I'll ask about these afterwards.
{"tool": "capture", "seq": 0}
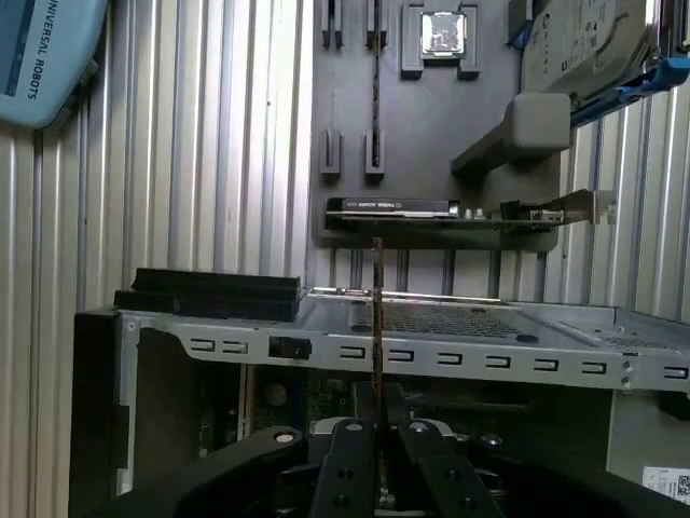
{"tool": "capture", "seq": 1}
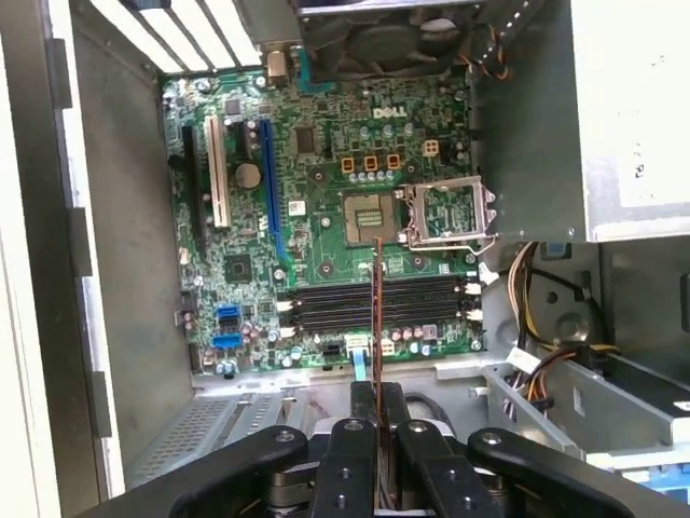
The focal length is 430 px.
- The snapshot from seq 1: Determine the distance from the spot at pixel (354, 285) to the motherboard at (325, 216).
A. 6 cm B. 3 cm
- A
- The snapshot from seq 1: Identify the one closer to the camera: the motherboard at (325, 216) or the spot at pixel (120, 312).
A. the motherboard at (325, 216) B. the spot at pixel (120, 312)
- B
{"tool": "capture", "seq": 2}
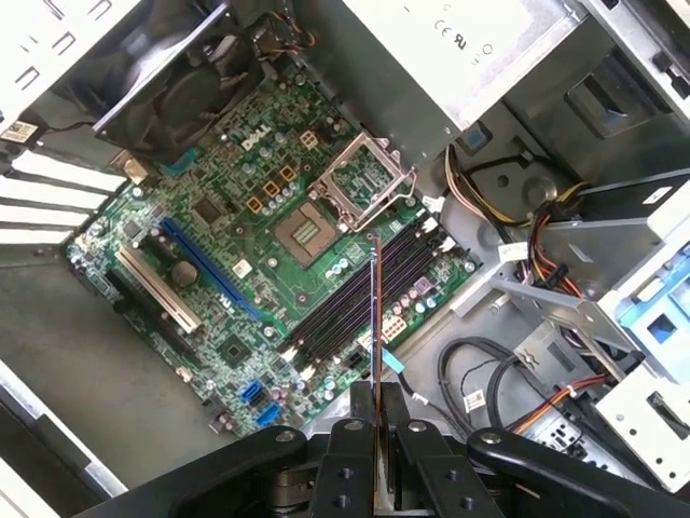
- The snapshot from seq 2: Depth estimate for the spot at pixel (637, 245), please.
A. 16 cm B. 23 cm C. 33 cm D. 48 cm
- B
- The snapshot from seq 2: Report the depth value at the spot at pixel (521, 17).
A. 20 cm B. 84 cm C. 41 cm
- A
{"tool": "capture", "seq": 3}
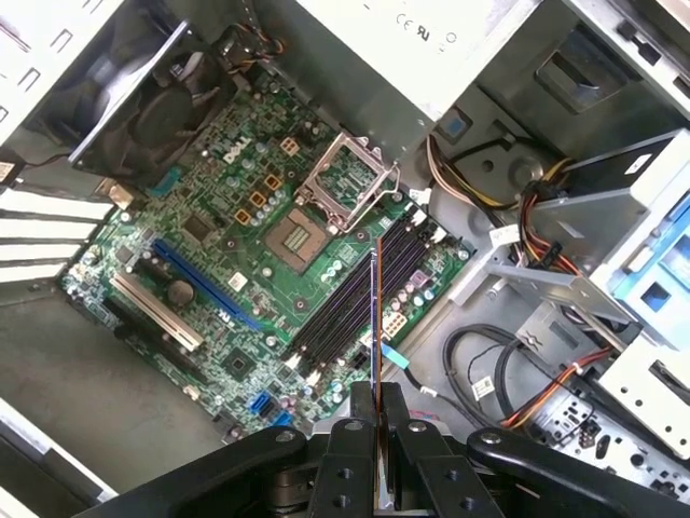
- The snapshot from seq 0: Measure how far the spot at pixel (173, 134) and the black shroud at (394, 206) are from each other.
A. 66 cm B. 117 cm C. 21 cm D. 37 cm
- C
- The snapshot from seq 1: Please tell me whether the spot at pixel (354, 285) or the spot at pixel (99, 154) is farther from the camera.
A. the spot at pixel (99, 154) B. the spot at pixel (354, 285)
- B
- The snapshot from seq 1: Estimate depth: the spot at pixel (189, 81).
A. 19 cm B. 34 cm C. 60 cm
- B
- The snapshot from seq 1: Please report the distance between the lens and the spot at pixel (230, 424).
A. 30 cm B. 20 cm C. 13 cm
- A
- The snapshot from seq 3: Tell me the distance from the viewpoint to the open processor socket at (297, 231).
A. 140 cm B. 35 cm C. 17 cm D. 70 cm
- B
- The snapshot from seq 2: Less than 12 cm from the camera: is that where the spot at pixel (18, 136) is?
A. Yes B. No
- B
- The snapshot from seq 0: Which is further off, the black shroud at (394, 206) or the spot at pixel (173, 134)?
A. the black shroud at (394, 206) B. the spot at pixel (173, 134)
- B
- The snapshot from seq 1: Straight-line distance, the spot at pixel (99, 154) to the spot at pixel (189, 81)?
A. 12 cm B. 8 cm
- A
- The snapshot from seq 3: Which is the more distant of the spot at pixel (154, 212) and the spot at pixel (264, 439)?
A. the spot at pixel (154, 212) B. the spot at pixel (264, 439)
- A
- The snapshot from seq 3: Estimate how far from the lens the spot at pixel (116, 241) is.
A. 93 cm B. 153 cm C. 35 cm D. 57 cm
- C
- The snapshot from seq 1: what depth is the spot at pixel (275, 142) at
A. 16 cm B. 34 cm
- B
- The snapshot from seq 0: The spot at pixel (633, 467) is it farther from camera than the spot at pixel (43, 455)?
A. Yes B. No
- B
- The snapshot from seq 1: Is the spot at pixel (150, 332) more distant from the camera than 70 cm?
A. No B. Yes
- A
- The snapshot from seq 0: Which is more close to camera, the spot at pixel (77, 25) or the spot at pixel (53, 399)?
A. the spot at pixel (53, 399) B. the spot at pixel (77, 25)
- B
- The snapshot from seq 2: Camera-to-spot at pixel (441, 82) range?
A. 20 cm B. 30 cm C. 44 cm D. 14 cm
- A
